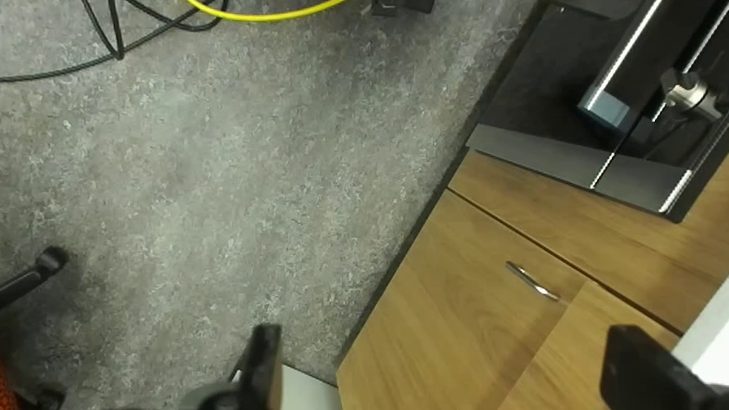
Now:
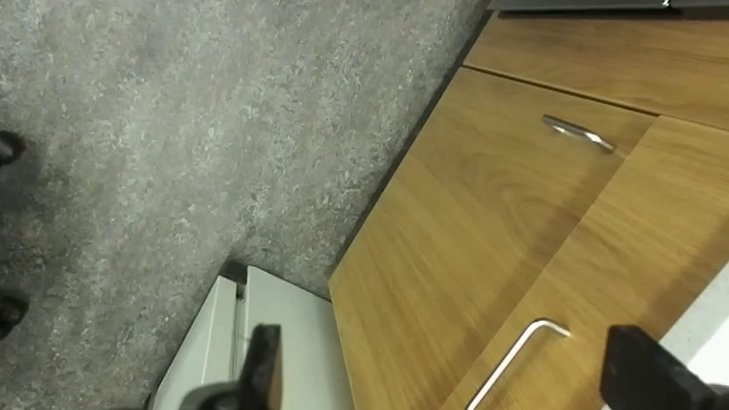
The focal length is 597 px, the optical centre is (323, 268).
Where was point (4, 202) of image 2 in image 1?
[48, 306]
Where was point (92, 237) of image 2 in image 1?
[124, 335]
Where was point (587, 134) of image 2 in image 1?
[536, 287]
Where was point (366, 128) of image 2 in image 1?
[366, 235]
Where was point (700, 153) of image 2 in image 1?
[611, 320]
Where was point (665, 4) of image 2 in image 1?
[591, 187]
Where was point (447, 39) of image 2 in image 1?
[434, 160]
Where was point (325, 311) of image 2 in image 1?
[333, 397]
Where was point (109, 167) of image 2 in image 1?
[141, 274]
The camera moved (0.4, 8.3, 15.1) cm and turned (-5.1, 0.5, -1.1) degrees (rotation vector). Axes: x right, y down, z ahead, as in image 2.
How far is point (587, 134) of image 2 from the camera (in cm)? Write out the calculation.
In image 1: (536, 287)
Lens distortion: small
Corrected for the turn = (536, 287) rotated by (5.1, -0.5, 1.1) degrees = (530, 238)
Disparity in y = 238 - 134 = 104 px
Pixels from centre = 238 - 268 = -30 px
Depth = (focal length * move down - pixels from centre * move ahead) / disparity = (597 * 8.3 - (-30) * 15.1) / 104 = (4955.1 - (-453)) / 104 = 5408.1 / 104 = 52.0 cm
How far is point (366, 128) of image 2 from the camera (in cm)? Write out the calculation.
In image 1: (366, 235)
Lens distortion: small
Corrected for the turn = (366, 235) rotated by (5.1, -0.5, 1.1) degrees = (362, 182)
Disparity in y = 182 - 128 = 54 px
Pixels from centre = 182 - 268 = -86 px
Depth = (focal length * move down - pixels from centre * move ahead) / disparity = (597 * 8.3 - (-86) * 15.1) / 54 = (4955.1 - (-1298.6)) / 54 = 6253.7 / 54 = 115.8 cm
